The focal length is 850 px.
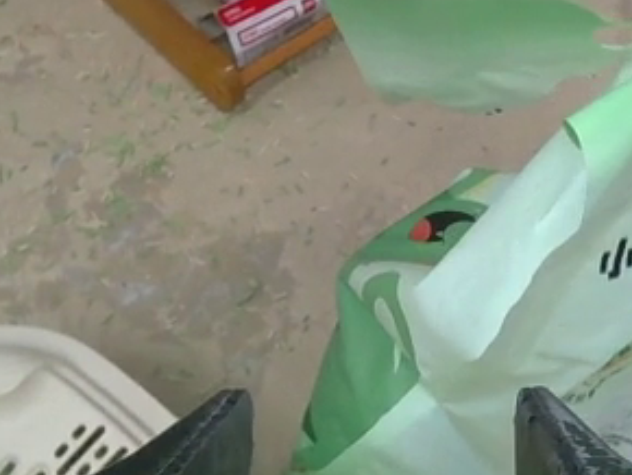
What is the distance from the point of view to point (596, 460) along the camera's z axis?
0.104m

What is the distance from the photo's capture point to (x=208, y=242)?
0.509 meters

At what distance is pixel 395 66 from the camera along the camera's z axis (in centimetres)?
35.1

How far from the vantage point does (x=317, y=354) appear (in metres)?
0.477

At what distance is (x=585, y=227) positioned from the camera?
0.227m

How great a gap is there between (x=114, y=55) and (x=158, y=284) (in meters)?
0.169

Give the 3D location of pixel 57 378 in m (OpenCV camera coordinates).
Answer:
(-0.107, 0.059, 0.371)

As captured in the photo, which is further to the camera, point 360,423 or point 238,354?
point 238,354

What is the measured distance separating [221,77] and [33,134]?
0.121 metres

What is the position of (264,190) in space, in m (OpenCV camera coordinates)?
(-0.030, -0.028, 0.527)

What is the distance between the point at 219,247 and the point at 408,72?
0.198 meters

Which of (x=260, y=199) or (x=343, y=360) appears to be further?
(x=260, y=199)

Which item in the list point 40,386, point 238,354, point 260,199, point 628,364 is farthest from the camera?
point 260,199

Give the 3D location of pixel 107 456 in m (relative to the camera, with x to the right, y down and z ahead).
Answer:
(-0.084, 0.089, 0.356)

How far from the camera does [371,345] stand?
363 millimetres

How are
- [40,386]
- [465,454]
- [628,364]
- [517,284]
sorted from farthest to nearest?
1. [40,386]
2. [465,454]
3. [628,364]
4. [517,284]

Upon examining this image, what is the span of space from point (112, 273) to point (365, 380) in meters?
0.193

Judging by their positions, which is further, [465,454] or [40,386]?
[40,386]

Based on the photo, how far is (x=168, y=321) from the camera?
486 millimetres

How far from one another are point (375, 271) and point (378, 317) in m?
0.022

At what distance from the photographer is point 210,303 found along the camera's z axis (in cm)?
49.1

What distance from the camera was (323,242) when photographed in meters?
0.510

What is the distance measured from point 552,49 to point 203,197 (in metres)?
0.278
